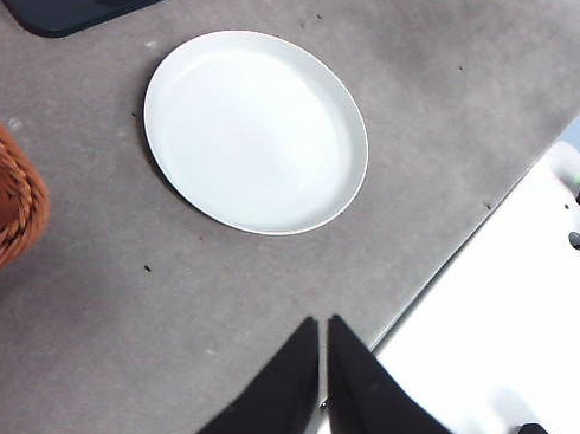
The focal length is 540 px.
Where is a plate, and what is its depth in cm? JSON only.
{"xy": [258, 137], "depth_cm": 44.8}
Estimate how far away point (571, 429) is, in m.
0.458
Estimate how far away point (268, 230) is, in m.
0.416
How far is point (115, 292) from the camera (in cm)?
36.1
